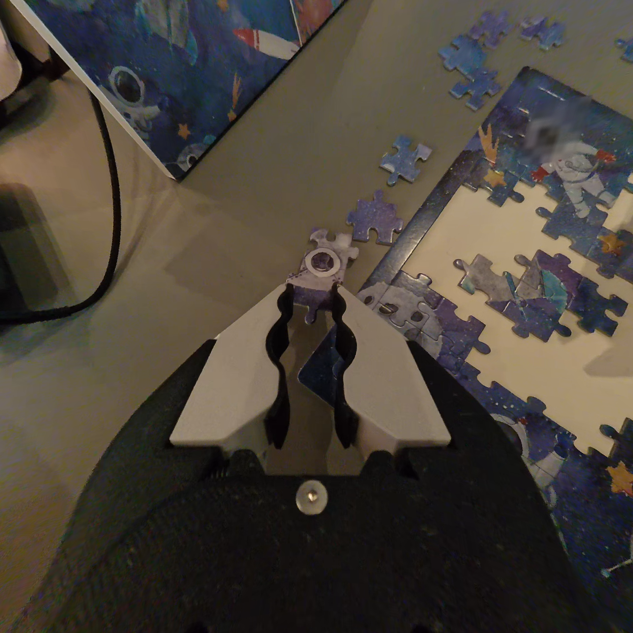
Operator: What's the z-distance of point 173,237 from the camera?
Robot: around 178mm
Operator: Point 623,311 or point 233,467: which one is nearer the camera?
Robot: point 233,467
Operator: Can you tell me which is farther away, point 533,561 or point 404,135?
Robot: point 404,135
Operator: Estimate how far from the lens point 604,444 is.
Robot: around 152mm
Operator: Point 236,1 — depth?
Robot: around 163mm
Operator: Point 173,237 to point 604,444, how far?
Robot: around 291mm
